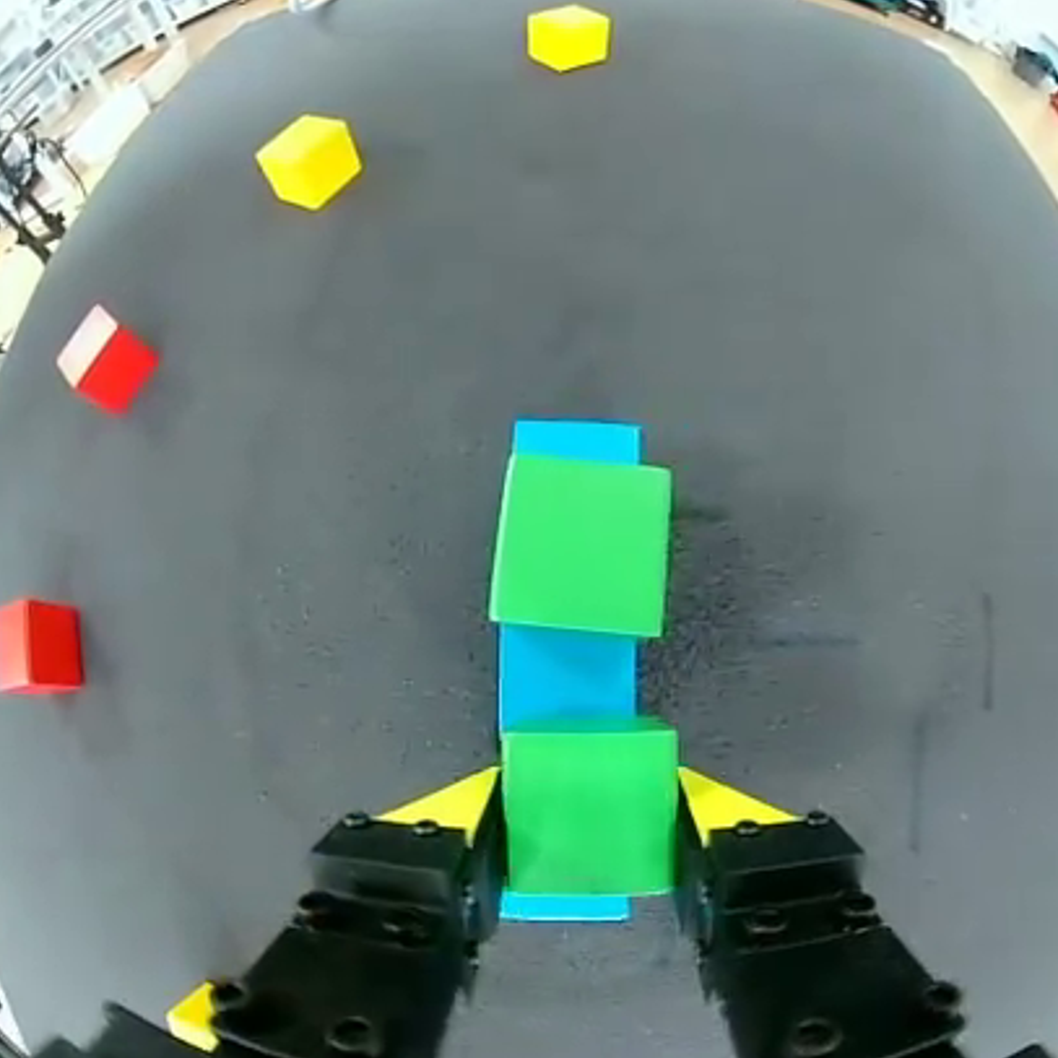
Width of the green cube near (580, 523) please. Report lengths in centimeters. Something like 2.9 cm.
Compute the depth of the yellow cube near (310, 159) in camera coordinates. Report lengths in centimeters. Somewhere near 15.0 cm.
